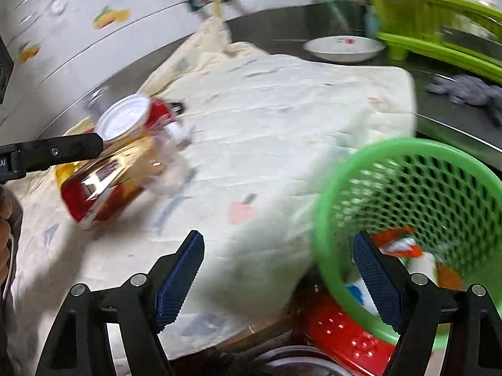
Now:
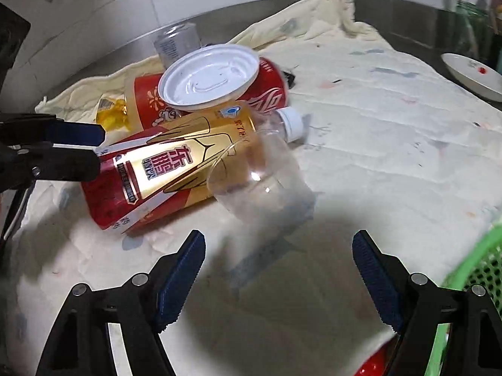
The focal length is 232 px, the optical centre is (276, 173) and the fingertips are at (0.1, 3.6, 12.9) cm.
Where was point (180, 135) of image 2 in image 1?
[111, 154]
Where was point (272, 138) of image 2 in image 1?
[159, 141]
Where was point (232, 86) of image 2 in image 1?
[135, 121]
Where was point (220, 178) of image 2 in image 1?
[138, 172]
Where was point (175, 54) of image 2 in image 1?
[101, 112]
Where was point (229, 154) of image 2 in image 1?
[138, 157]
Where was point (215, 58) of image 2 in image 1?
[124, 108]
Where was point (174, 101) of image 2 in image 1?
[106, 139]
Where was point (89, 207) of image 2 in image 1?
[67, 209]
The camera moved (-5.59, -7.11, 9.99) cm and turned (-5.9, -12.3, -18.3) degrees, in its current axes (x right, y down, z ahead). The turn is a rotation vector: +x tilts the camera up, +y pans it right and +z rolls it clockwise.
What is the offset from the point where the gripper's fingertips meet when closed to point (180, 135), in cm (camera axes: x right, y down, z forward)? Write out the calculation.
In image 1: (111, 154)
Lens distortion: too large to triangulate
Depth by eye ~ 14.5 cm
Right of the camera ~ -6.5 cm
Down from the camera ~ -2.5 cm
From the fingertips = (right, down, depth) - fingertips = (-6.5, -2.5, 14.5) - (0.1, 3.6, 12.9) = (-6.6, -6.1, 1.6) cm
Between the fingers? no
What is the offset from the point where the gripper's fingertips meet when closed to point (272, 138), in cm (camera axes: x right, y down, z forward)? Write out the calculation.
In image 1: (159, 141)
Lens distortion: too large to triangulate
Depth by eye ~ 15.4 cm
Right of the camera = (x - centre x) * depth / focal length = (272 - 276) * 15.4 / 232 = -0.3 cm
Down from the camera = (y - centre y) * depth / focal length = (138 - 173) * 15.4 / 232 = -2.3 cm
From the fingertips = (right, down, depth) - fingertips = (-0.3, -2.3, 15.4) - (0.1, 3.6, 12.9) = (-0.4, -5.9, 2.5) cm
Between the fingers? no
